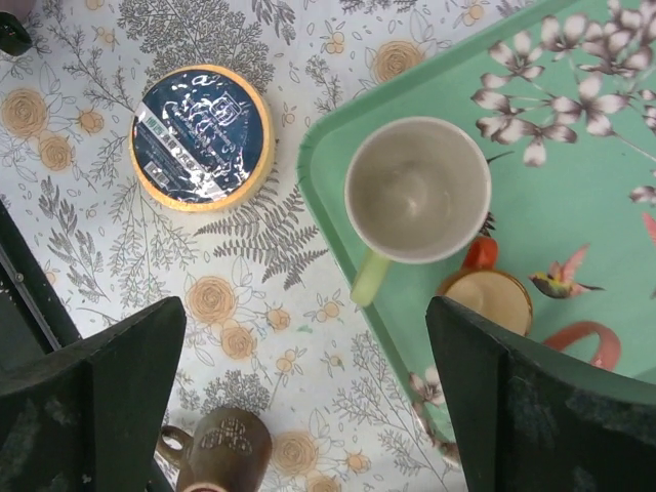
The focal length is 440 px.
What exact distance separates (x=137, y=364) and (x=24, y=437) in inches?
1.70

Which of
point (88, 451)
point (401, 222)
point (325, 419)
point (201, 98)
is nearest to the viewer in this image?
point (88, 451)

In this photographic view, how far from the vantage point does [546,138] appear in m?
0.349

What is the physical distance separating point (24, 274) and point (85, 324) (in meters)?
0.068

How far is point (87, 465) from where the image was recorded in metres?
0.083

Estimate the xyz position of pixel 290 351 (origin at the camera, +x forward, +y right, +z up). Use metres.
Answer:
(0.365, -0.032, -0.087)

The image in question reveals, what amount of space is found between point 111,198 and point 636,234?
0.419m

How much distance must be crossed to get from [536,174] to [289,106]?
20.0 centimetres

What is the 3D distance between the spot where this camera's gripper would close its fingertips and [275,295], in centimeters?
21.6

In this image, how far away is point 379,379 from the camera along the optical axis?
14.46 inches

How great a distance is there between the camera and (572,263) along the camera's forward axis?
14.01 inches

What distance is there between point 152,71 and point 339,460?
1.165 feet

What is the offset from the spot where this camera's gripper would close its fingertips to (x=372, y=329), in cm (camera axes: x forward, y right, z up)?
(19.9, 4.2, -4.5)

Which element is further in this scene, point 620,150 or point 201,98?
point 620,150

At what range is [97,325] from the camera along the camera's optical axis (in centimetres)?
36.2

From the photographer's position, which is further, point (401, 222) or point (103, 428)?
point (401, 222)

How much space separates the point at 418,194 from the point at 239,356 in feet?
0.642

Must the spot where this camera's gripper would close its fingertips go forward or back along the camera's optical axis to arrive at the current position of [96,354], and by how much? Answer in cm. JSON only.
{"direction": "back", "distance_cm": 5.9}

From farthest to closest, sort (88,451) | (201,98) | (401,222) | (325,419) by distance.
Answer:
1. (325,419)
2. (401,222)
3. (201,98)
4. (88,451)

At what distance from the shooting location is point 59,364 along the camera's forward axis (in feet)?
0.279

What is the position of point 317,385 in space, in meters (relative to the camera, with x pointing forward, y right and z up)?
(0.367, -0.010, -0.116)

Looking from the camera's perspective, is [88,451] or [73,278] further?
[73,278]

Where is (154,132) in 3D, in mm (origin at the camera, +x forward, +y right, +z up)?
(312, -125, 81)

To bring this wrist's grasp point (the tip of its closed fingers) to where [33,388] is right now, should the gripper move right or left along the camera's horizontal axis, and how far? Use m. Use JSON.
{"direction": "left", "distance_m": 0.041}

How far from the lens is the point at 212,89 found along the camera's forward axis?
31.1cm

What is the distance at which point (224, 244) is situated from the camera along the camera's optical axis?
0.358 metres

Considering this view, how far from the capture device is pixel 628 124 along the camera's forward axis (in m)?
0.348
